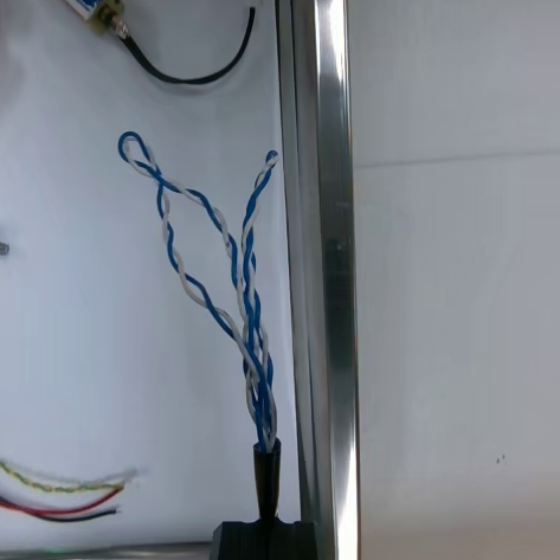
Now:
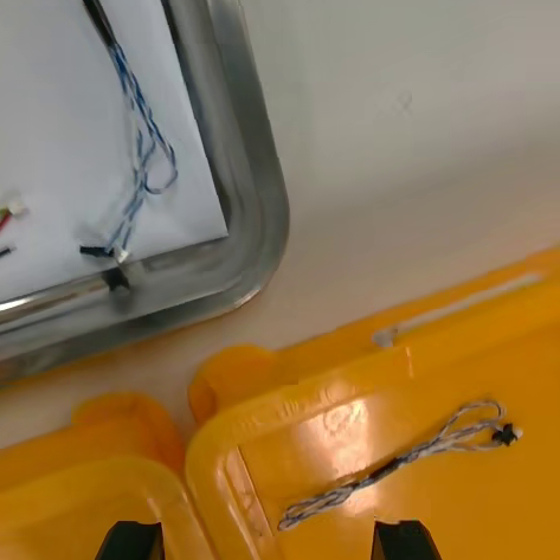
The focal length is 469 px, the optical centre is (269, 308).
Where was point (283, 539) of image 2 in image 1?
out of view
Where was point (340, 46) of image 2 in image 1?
[446, 406]
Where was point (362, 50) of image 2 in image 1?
[467, 411]
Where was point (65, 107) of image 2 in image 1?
[192, 418]
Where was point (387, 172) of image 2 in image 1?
[467, 511]
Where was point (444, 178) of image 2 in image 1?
[524, 525]
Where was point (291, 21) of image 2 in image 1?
[406, 381]
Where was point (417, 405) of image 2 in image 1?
out of view
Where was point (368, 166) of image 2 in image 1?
[449, 503]
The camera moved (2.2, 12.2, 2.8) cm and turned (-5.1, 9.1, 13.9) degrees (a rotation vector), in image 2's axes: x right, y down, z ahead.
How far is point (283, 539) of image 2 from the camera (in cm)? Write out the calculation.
In image 1: out of view, so can't triangulate
Depth by eye ≈ 27.0 cm
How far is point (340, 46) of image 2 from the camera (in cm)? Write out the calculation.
In image 1: (446, 406)
Lens distortion: small
Without the rotation = (446, 406) rotated by (5.1, -9.1, -13.9) degrees = (376, 326)
Parallax in y = 326 - 46 = 280 px
Pixels from centre = 326 - 308 = 18 px
Depth = (focal length · move down - pixels from centre · move ahead) / parallax = (469 · 12.2 - 18 · 2.8) / 280 = (5721.8 - 50.4) / 280 = 5671.4 / 280 = 20.3 cm
